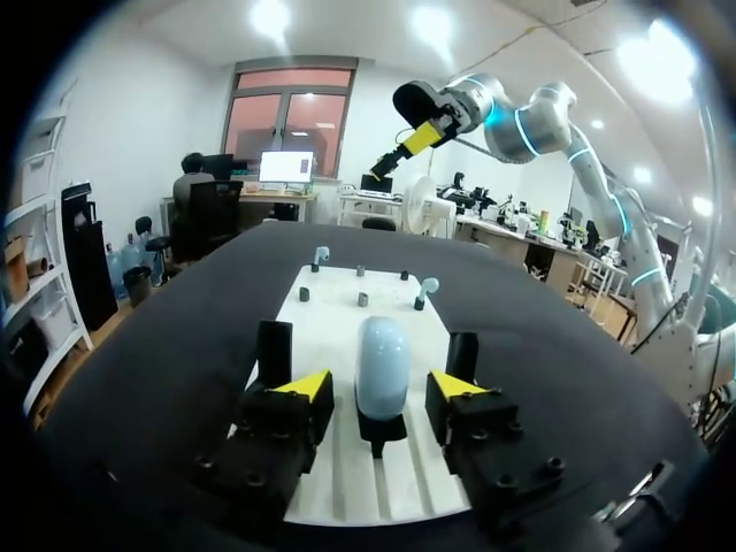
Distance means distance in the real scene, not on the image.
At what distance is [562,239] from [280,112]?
3234 millimetres

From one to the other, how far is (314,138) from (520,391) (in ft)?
9.51

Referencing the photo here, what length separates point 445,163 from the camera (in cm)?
245.6

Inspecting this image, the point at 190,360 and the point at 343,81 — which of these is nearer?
the point at 190,360

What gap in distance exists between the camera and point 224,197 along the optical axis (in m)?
1.40

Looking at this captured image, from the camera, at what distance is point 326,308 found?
22.9 centimetres

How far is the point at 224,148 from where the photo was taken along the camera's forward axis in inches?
87.03

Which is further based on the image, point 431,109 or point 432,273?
point 432,273

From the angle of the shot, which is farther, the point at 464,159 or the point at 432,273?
the point at 464,159

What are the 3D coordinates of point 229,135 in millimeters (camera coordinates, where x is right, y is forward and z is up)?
(-1848, 2164, 1807)

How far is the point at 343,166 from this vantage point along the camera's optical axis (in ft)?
7.94

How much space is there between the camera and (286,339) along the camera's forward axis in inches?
5.04

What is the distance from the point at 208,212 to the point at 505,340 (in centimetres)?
179.4

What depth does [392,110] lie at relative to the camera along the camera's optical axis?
2210mm

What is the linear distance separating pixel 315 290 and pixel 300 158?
215.5 centimetres

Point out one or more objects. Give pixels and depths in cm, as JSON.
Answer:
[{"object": "pale blue earbud case", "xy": [381, 366], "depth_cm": 9.8}]

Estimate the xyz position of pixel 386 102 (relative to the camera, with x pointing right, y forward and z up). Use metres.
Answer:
(0.090, 2.169, 1.990)

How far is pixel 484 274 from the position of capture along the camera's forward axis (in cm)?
43.5
